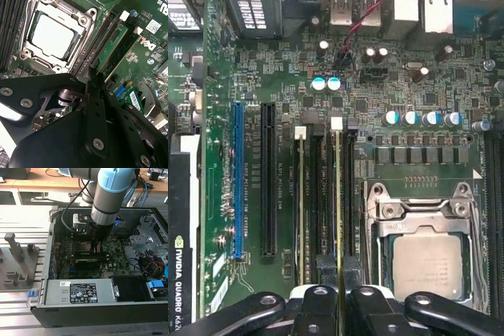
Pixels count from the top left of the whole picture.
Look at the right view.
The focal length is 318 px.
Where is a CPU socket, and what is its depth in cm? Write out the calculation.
Position in the image: (426, 260)
Opposite edges: (365, 246), (481, 246)
Apparent size = 481 - 365 = 116 px
Actual size ≈ 7.4 cm
Depth = focal length * actual size / apparent size = 318 * 7.4 / 116 = 20.3 cm
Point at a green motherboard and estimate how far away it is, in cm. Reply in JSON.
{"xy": [414, 87], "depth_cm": 20.5}
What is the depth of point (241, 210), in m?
0.19
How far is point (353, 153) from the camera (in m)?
0.20
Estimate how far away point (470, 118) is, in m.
0.21
